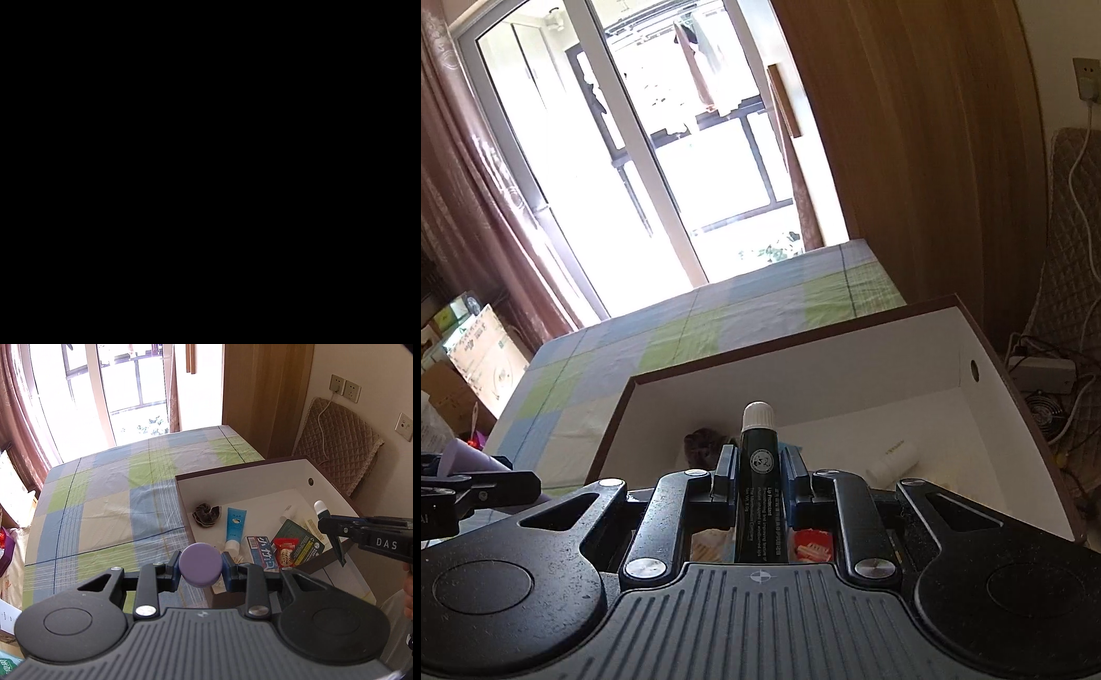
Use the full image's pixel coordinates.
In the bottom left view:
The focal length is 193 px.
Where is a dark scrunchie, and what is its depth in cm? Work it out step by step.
Position in the image: (207, 513)
Opposite edges: (203, 527), (208, 504)
Size in the image = √((208 - 203)² + (527 - 504)²) = 24 px
True size ≈ 5.4 cm
Distance = focal length × true size / size in the image = 193 × 5.4 / 24 = 43.4 cm
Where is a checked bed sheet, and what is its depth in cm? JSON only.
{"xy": [103, 504], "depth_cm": 48.7}
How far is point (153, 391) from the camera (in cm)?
266.6
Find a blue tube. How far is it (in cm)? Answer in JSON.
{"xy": [235, 528], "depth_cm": 40.2}
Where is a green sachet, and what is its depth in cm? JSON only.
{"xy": [302, 542], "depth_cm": 36.3}
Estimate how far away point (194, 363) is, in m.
0.83
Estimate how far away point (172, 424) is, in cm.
151.2
